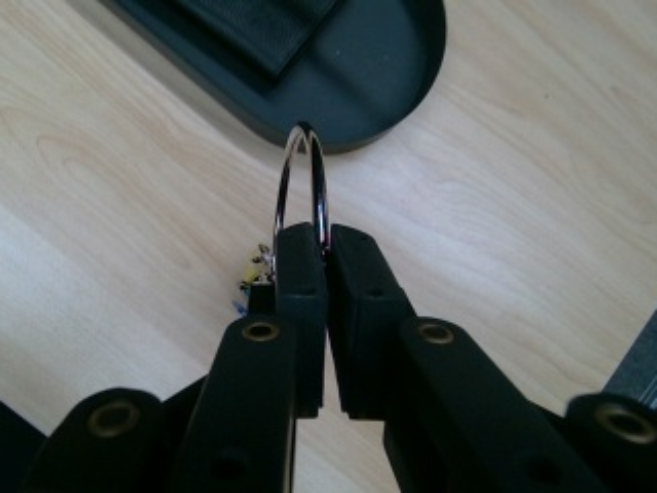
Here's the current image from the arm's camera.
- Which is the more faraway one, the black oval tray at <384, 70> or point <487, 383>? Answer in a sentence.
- Of the black oval tray at <384, 70> and point <487, 383>, the camera is farther from the black oval tray at <384, 70>.
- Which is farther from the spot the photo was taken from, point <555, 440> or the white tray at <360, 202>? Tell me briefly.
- I don't see a white tray.
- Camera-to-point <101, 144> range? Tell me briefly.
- The z-distance from the camera to point <101, 144> is 27.3 cm.
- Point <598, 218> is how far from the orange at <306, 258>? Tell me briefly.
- The camera can't see the orange from here.
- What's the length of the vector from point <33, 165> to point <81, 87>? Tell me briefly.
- As the crow flies, point <33, 165> to point <81, 87> is 5.9 cm.
